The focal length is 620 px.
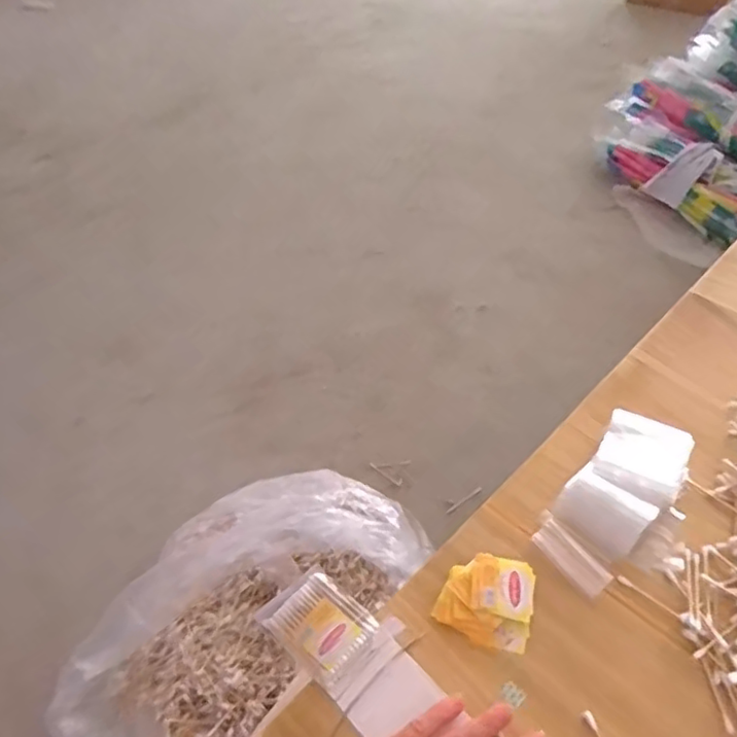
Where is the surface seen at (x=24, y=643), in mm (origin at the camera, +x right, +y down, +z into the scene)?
(-709, 567, 1268)

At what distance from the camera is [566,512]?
19.98 inches

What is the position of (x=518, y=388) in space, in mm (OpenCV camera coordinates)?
(303, 41, 1247)

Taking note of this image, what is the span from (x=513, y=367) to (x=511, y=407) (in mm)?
90

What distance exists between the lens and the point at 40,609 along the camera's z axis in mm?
1282

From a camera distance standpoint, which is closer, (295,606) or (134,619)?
(295,606)

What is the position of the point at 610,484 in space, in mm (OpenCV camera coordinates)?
(198, 95, 504)

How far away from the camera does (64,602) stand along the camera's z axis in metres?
1.286

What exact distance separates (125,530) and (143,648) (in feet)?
1.544

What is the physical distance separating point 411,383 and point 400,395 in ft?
0.110

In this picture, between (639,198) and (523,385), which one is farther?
(639,198)

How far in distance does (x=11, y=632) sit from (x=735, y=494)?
4.469 ft

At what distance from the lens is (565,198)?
5.244ft

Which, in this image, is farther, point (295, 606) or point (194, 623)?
point (194, 623)

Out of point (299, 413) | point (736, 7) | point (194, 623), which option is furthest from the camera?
point (736, 7)

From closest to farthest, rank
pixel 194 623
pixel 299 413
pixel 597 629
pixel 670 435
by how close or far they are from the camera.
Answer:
1. pixel 597 629
2. pixel 670 435
3. pixel 194 623
4. pixel 299 413

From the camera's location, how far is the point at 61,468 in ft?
4.286

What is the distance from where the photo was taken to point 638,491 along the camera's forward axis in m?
0.494

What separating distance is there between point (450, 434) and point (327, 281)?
1.738ft

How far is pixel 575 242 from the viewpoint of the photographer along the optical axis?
1517 mm

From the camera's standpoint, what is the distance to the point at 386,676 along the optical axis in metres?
0.457

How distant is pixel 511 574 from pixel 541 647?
5.5 cm

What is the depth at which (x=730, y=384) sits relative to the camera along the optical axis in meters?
0.586
